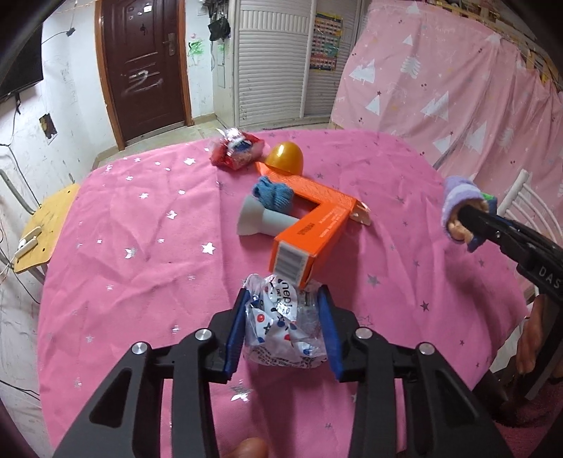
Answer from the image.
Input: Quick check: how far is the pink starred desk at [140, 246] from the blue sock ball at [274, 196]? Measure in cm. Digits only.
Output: 12.7
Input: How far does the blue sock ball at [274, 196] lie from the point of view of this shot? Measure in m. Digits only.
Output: 0.176
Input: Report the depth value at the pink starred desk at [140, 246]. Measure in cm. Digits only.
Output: 16.2
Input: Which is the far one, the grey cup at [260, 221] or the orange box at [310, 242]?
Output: grey cup
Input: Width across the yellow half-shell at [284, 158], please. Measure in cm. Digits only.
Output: 3.4
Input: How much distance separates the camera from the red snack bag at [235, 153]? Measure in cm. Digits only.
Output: 22.0
